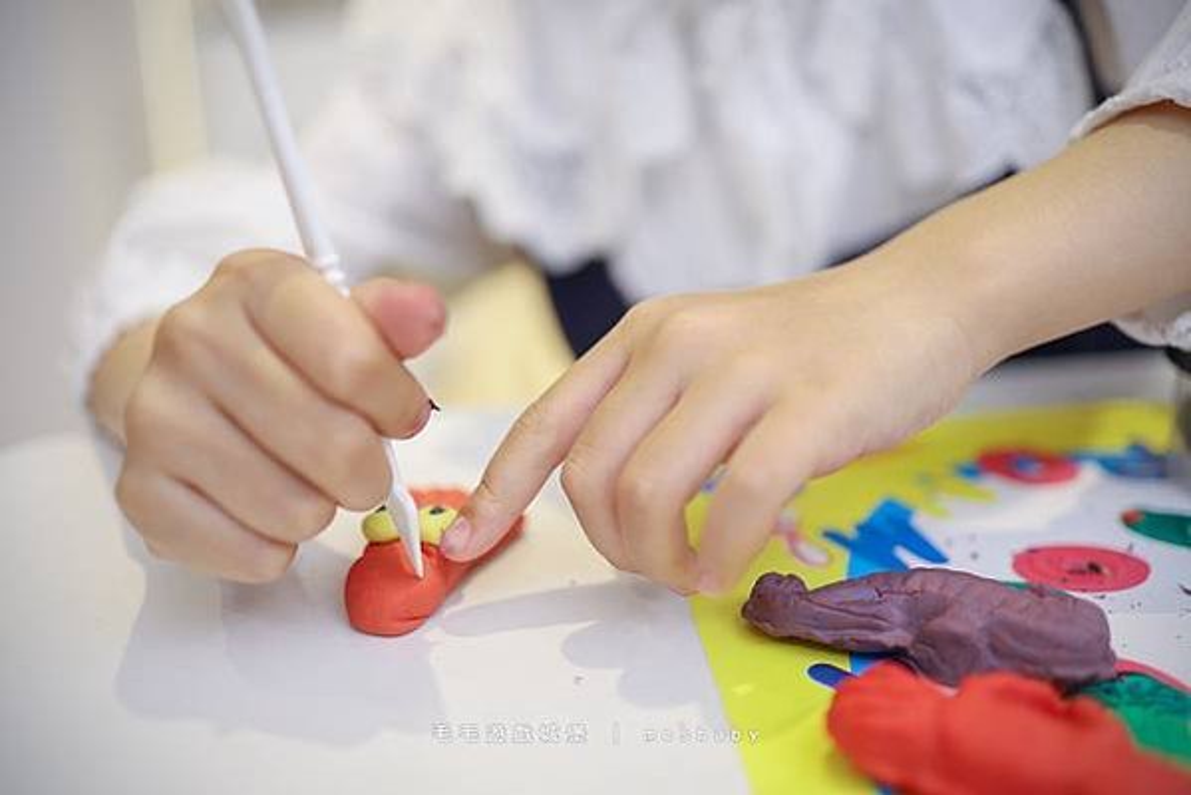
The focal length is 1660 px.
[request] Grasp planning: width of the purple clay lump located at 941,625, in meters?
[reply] 0.027 meters
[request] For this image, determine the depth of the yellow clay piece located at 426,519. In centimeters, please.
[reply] 45.3 centimeters
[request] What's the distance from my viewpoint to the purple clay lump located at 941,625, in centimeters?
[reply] 39.6 centimeters
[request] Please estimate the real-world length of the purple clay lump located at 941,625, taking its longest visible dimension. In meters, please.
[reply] 0.087 meters
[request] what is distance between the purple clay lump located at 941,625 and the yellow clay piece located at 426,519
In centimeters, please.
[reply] 14.2 centimeters
